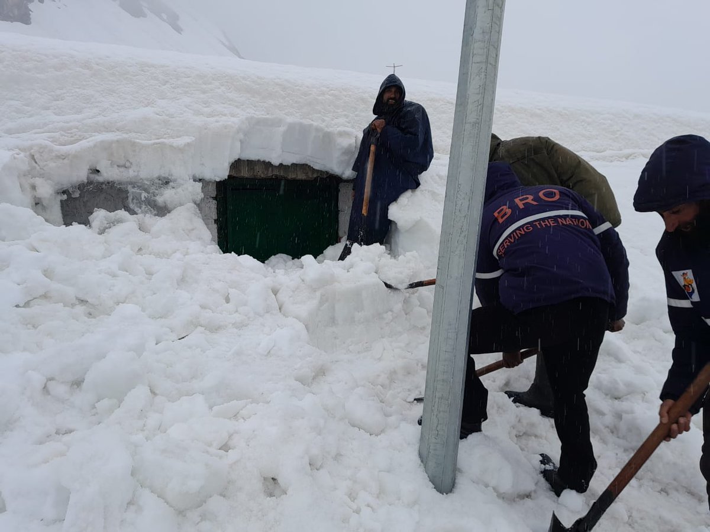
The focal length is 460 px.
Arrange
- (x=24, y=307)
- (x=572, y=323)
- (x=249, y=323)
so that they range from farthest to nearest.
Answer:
(x=249, y=323)
(x=24, y=307)
(x=572, y=323)

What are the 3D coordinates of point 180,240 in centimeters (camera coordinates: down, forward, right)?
(-20, 359, -136)

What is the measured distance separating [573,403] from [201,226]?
312 cm

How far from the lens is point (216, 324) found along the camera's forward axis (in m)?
2.63

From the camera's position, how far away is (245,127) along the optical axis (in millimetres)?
4324

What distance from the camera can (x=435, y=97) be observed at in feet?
21.1

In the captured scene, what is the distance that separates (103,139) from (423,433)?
335cm

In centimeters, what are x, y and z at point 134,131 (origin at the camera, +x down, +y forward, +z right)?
(-113, 389, -186)

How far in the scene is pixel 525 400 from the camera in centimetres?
282

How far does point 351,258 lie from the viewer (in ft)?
11.8

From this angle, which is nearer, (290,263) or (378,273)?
(378,273)

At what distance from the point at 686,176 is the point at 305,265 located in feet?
7.70

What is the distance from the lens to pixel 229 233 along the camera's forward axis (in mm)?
4781

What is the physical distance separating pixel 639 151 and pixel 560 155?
16.7 feet

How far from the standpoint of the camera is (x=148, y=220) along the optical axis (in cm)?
370

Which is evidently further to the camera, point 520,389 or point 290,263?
point 290,263

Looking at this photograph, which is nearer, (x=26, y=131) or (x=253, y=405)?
(x=253, y=405)

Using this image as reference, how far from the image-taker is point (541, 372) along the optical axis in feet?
9.21

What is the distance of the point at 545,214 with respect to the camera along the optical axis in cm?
195

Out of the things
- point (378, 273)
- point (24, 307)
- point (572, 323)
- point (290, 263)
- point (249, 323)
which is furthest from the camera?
point (290, 263)

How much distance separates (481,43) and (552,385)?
1.44m

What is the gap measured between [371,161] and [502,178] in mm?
2251

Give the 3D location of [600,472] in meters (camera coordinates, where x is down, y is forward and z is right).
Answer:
(1.06, 2.38, 1.27)
